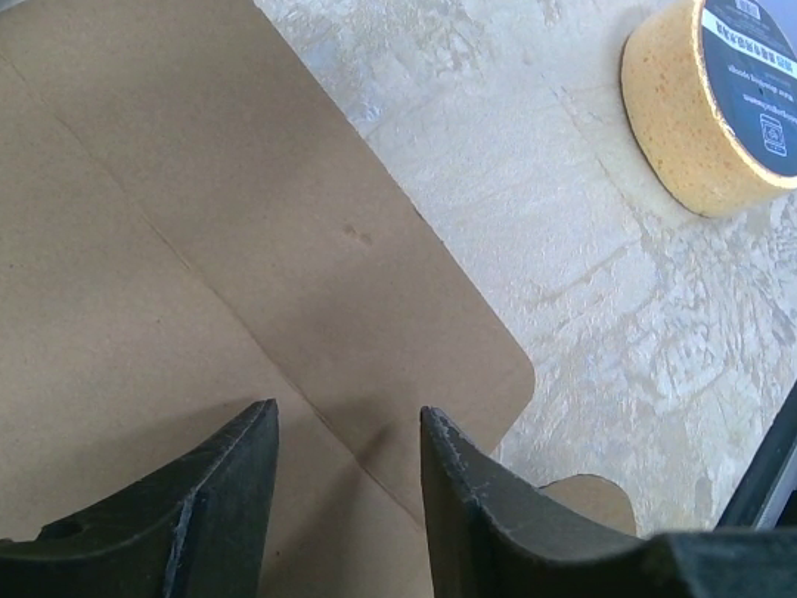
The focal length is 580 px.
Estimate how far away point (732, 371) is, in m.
0.272
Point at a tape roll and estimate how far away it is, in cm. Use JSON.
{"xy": [715, 89], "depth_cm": 24.3}
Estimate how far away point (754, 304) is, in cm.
29.6
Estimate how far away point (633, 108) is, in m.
0.268
